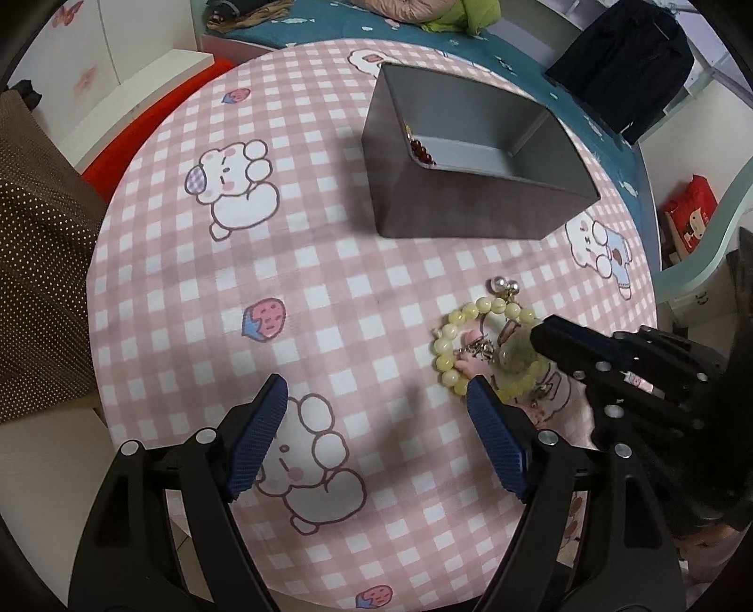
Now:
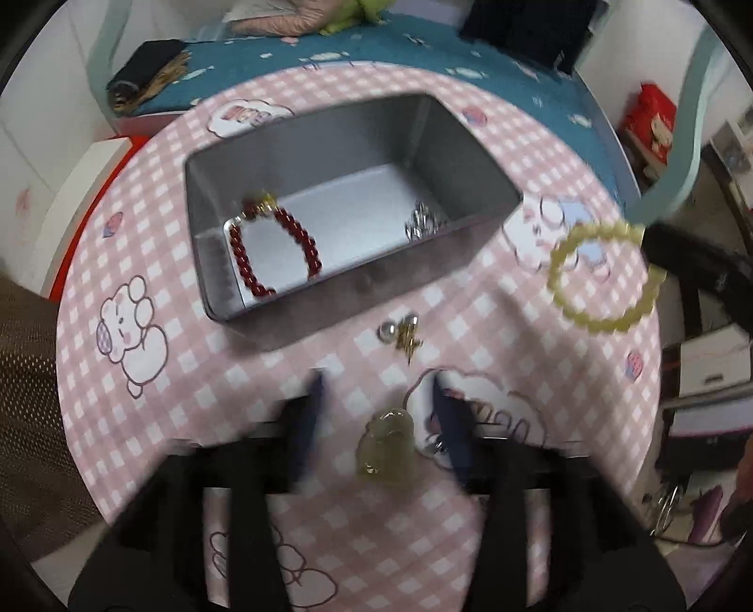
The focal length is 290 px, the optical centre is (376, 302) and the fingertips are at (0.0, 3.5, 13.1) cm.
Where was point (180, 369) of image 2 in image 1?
[286, 226]
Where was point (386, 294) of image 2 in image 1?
[485, 231]
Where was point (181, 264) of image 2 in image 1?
[313, 145]
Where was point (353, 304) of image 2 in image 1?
[461, 226]
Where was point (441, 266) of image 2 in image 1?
[524, 231]
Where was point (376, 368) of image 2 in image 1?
[468, 283]
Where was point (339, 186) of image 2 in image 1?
[458, 145]
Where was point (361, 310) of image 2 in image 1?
[464, 235]
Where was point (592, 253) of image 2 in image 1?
[621, 276]
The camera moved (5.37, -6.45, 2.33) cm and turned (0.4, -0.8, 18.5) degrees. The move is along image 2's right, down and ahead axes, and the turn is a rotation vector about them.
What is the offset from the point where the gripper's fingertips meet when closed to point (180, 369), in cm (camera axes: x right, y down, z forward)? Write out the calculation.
Match in image 1: (286, 226)
Lens distortion: too large to triangulate
Depth by eye ≈ 13.9 cm
Right of the camera ≈ -11.5 cm
Down from the camera ≈ 3.9 cm
Offset = (right, down, depth) − fingertips = (-11.5, 3.9, 13.9) − (0.0, 3.5, 13.1) = (-11.5, 0.4, 0.8) cm
Is that point where the fingertips would close? no
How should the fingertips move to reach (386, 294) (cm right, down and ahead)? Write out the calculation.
Match in image 1: (485, 231)
Lens distortion: too large to triangulate
Depth by eye ≈ 15.0 cm
Right of the camera = (x − centre x) × depth ÷ focal length = (386 − 376) × 15.0 ÷ 290 = 0.5 cm
Down from the camera = (y − centre y) × depth ÷ focal length = (294 − 302) × 15.0 ÷ 290 = -0.4 cm
Offset = (right, down, depth) − fingertips = (0.5, -0.4, 15.0) − (0.0, 3.5, 13.1) = (0.5, -3.9, 1.9) cm
Is that point where the fingertips would close? no
